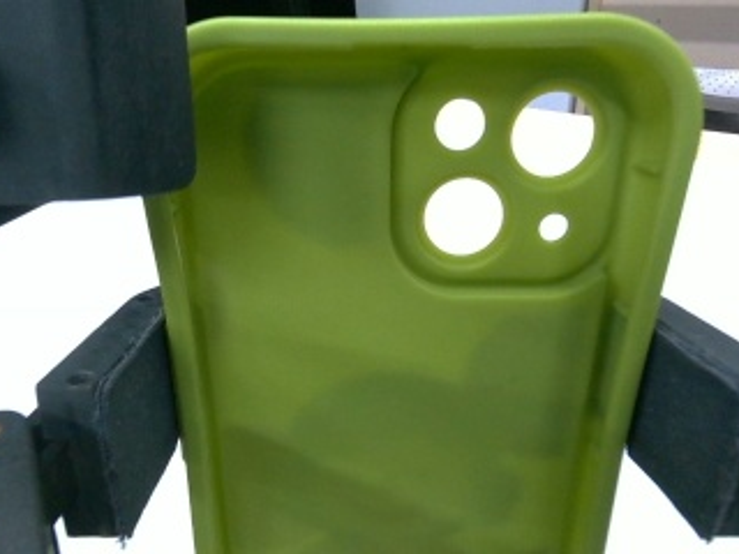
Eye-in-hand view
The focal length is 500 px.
Query: Point to the case.
Result: (391, 382)
